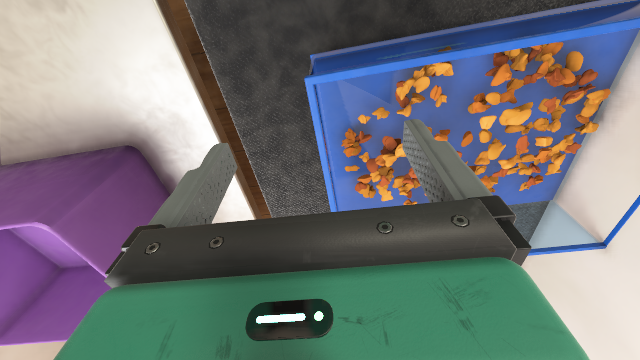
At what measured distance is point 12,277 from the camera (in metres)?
0.838

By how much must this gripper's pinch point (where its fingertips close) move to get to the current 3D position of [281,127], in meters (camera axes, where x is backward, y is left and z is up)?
(-0.468, 0.094, 0.109)

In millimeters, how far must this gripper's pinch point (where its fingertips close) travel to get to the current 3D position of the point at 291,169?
551

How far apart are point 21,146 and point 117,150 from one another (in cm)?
28.1

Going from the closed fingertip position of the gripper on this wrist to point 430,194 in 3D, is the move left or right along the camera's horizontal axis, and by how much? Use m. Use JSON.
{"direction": "right", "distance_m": 0.055}

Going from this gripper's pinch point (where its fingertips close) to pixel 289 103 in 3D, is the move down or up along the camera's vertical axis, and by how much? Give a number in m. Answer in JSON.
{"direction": "up", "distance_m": 0.158}

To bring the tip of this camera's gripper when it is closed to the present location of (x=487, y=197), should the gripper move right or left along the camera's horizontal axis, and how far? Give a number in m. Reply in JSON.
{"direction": "right", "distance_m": 0.063}

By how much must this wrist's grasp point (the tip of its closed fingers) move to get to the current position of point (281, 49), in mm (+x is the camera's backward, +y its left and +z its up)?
(-362, 78, 250)

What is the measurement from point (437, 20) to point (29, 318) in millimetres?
1443

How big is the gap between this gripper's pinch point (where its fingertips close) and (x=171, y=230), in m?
0.100

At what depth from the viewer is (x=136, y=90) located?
578 mm

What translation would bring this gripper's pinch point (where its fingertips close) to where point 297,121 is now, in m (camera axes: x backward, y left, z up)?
(-0.458, 0.053, 0.122)

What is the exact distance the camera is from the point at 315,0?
47.5cm

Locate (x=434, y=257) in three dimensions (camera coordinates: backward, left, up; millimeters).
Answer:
(-63, -29, -19)

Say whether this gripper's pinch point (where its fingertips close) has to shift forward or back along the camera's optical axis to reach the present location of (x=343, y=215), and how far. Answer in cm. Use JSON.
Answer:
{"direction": "back", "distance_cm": 8.5}

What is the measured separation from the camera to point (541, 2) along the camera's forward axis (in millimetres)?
475

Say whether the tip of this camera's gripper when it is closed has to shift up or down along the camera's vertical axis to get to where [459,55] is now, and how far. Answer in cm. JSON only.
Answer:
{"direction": "up", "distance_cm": 15.7}

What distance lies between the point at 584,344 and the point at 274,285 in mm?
1105

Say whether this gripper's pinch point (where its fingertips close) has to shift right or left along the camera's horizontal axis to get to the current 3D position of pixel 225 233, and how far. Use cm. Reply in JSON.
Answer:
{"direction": "left", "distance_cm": 2.7}

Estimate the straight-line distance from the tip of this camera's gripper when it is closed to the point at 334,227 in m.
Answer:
0.096
